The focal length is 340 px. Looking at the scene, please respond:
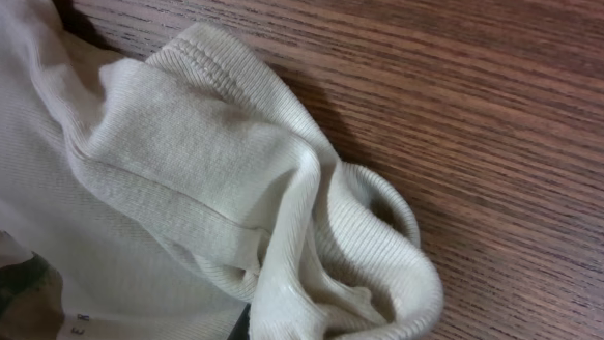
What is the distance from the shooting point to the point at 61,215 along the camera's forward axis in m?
0.111

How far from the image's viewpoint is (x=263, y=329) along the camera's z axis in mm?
67

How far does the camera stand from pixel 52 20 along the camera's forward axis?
0.113m

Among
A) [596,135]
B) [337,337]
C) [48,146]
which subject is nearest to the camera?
[337,337]

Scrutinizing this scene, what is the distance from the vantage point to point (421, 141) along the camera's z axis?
93 mm

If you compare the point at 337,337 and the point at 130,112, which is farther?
the point at 130,112

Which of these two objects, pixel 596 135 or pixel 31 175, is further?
pixel 31 175

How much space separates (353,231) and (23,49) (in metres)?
0.116

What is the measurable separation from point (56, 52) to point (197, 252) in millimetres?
77

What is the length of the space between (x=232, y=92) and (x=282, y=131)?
19mm

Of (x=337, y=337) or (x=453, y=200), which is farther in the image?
(x=453, y=200)

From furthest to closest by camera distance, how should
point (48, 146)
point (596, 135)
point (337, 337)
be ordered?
point (48, 146), point (596, 135), point (337, 337)

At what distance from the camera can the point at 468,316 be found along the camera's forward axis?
9.2 centimetres

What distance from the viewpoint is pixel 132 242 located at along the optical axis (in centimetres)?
11.0

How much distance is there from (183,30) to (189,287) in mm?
84

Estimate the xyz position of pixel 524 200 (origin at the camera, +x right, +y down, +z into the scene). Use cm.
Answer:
(5.9, 0.8, 8.8)

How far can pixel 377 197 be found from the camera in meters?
0.094

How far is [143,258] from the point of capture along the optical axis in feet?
0.363

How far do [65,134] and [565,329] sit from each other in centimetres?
14.6

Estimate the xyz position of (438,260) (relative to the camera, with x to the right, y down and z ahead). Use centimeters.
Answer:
(3.8, 2.5, 9.3)

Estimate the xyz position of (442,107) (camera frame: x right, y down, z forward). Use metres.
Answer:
(0.038, -0.017, 0.091)

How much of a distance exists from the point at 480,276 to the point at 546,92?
0.168 ft

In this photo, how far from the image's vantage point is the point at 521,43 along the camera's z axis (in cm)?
8.6
